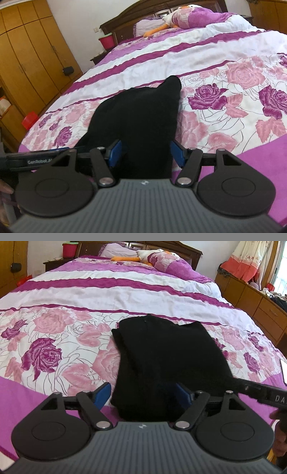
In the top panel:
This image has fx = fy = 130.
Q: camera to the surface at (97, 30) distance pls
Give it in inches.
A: Depth: 78.7 in.
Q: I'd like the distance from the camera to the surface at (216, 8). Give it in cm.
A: Approximately 133.5 cm.
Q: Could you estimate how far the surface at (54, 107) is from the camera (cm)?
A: About 71.1 cm from the camera.
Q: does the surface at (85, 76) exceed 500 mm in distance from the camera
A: Yes
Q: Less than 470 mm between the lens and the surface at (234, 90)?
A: Yes
